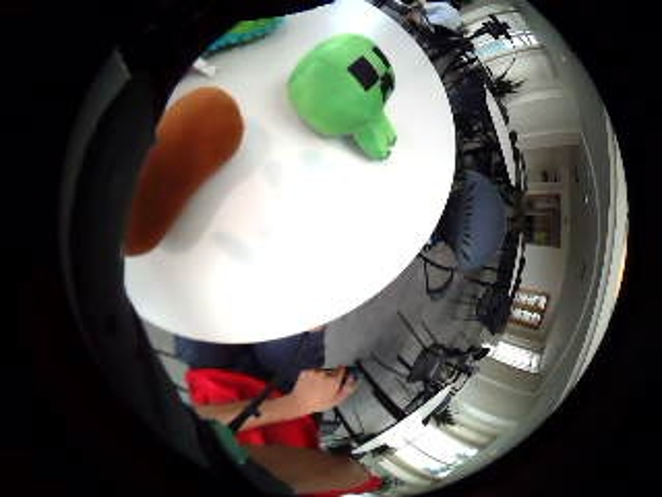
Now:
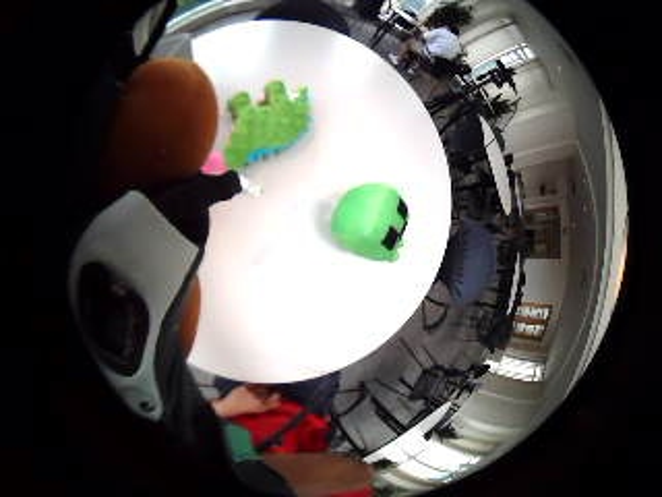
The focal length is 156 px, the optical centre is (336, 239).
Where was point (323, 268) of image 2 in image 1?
[286, 157]
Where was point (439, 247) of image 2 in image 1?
[443, 170]
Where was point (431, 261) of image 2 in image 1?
[435, 183]
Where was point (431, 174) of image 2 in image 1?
[423, 96]
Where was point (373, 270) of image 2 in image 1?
[358, 171]
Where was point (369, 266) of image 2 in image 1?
[352, 164]
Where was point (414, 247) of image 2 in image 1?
[412, 158]
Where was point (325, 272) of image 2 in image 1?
[289, 163]
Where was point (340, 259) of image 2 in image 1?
[310, 150]
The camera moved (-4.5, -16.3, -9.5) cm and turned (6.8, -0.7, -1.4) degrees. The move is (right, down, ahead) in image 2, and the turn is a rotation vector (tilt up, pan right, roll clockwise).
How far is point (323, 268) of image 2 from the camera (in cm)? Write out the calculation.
Match in image 1: (286, 157)
Lens distortion: too large to triangulate
Estimated depth ≈ 32.9 cm
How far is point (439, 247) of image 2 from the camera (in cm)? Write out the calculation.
Match in image 1: (443, 170)
Lens distortion: too large to triangulate
Estimated depth ≈ 45.5 cm
